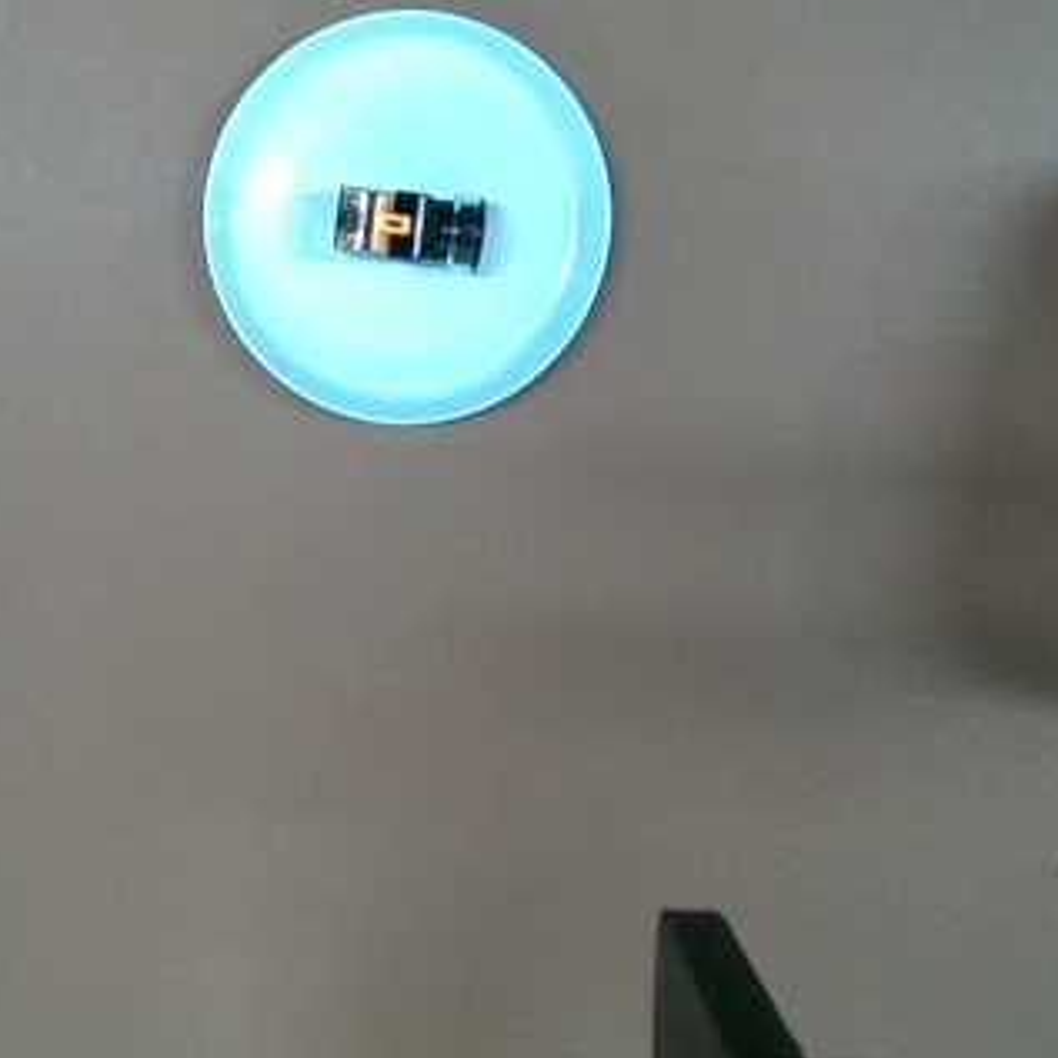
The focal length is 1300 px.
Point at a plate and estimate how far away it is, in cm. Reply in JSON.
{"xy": [415, 372], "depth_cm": 61.3}
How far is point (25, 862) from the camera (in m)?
0.666
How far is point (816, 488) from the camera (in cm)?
62.0
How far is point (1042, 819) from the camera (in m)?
0.643
